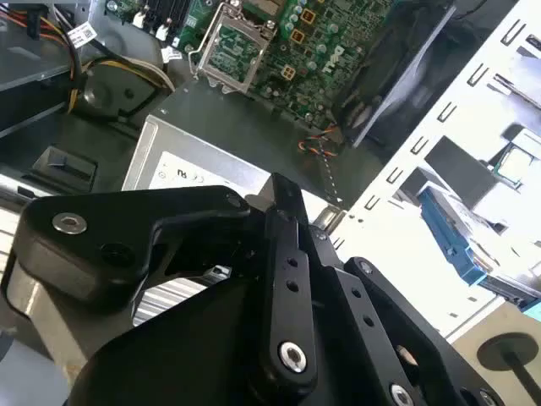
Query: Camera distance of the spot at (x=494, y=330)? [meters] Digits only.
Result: 1.76
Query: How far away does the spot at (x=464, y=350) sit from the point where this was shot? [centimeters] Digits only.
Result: 185
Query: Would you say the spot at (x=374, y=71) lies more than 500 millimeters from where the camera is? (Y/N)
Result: N
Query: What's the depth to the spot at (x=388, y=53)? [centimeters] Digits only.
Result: 23
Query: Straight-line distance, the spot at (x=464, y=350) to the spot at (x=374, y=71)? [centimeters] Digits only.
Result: 212
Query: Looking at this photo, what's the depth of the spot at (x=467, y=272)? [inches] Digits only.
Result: 10
